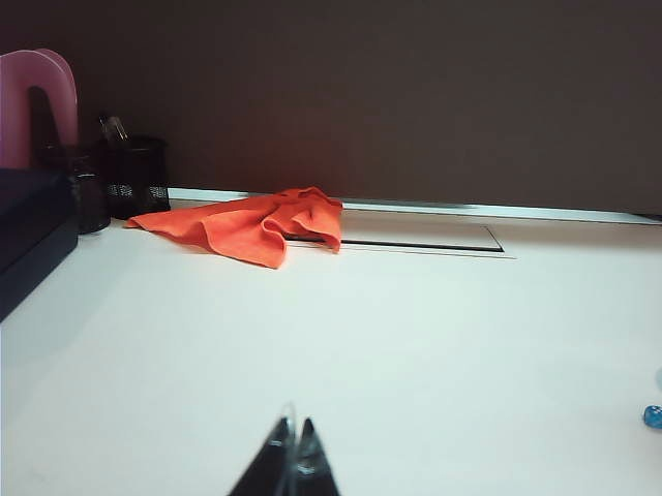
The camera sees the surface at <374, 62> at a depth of 62.2 cm.
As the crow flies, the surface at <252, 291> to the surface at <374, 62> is 34.9 cm.
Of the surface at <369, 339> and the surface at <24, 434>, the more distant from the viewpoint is the surface at <369, 339>.
